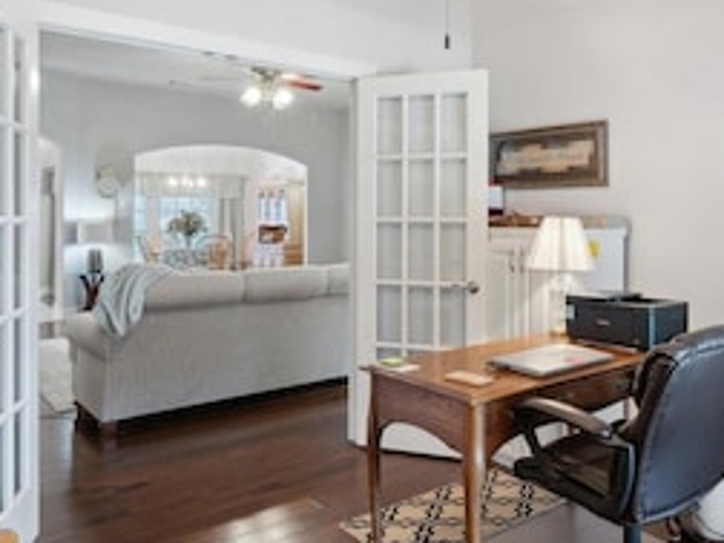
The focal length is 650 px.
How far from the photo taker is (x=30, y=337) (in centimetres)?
296

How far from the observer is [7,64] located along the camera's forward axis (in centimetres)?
270

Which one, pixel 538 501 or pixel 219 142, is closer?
pixel 538 501

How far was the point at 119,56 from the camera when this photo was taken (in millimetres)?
6259

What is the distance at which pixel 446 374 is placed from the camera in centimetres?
216

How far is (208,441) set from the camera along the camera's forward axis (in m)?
4.11

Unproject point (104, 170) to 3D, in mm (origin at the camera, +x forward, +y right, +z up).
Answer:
(7675, -2538, 1111)

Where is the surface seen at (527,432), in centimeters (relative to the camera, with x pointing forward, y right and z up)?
(203, 54, -50)

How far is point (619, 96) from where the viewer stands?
10.2 ft

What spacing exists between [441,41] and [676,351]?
9.85ft

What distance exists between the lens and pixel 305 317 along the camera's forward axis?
4.89 m

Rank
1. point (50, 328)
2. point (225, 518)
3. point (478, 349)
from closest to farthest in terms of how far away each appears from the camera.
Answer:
point (478, 349), point (225, 518), point (50, 328)

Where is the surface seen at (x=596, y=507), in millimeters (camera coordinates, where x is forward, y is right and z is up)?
(1806, 684, -670)

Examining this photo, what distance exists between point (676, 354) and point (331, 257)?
7.29 metres

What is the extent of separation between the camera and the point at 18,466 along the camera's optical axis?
2.90m

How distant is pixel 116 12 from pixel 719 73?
8.90 feet

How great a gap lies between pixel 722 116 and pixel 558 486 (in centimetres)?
184

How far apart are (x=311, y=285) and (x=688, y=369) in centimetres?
342

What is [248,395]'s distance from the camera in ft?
15.8

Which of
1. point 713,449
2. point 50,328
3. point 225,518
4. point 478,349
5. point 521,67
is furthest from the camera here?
point 50,328

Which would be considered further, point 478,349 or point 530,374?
point 478,349

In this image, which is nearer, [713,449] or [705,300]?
[713,449]

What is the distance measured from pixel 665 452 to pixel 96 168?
7.07m
